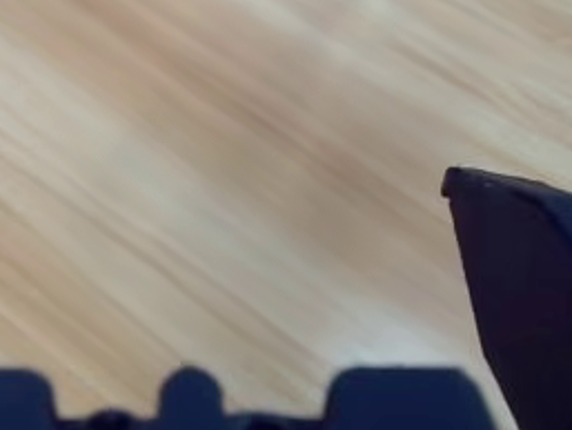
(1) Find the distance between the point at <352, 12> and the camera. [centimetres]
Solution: Close to 31.8 centimetres.
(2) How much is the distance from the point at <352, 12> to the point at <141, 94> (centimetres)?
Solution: roughly 10.8 centimetres
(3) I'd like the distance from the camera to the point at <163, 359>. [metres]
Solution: 0.301 metres, roughly.
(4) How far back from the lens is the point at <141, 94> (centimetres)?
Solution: Around 31.8 centimetres.
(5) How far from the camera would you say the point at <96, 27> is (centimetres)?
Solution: 32.3 centimetres or so.
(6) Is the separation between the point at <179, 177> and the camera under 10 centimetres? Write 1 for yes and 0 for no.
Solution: 0
